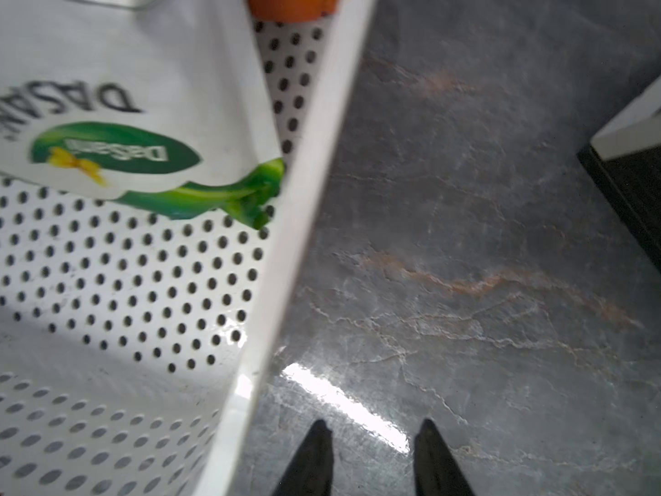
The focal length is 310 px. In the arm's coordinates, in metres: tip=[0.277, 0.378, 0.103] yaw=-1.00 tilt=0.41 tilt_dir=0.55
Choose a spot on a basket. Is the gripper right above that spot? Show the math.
Basket: pixel (108, 313)
Where the gripper would land: (371, 345)
Offset right in the picture ≈ -0.157 m
Offset up in the picture ≈ 0.019 m
Picture right, in the arm's axes = (cos(yaw), sin(yaw)) = (cos(-1.00), sin(-1.00)) = (0.540, -0.841)
Picture up, in the arm's axes = (-sin(yaw), cos(yaw)) = (0.841, 0.540)
Move = offset right × picture right + offset up × picture up = -0.157 × (0.540, -0.841) + 0.019 × (0.841, 0.540) = (-0.069, 0.142) m
New position = tip + move = (0.277, 0.378) + (-0.069, 0.142) = (0.208, 0.520) m
Distance to move = √((-0.069)² + 0.142²) = 0.158 m
Lined up (within 0.02 m)? 0.158 ≥ 0.02, so no
